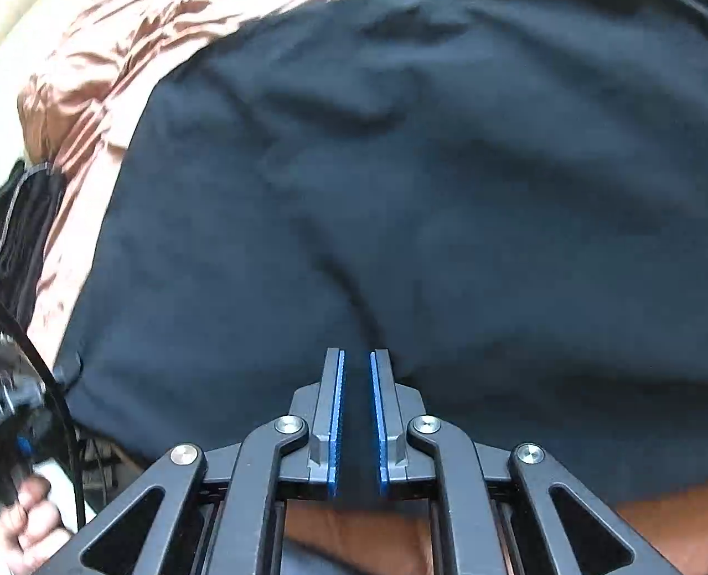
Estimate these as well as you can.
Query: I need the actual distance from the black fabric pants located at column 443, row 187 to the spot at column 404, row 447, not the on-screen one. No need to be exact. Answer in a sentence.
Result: The Euclidean distance from the black fabric pants located at column 443, row 187 to the spot at column 404, row 447 measures 9 cm.
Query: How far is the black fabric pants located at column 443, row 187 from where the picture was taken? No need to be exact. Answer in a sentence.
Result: In this image, the depth of the black fabric pants located at column 443, row 187 is roughly 12 cm.
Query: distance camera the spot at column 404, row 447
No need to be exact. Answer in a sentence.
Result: The spot at column 404, row 447 sits 7 cm from the camera.
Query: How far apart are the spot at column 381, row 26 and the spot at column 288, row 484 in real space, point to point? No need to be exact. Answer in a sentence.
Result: From the spot at column 381, row 26 to the spot at column 288, row 484 it is 19 cm.
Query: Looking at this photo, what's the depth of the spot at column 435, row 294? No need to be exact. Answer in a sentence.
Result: Measured from the camera, the spot at column 435, row 294 is 11 cm away.
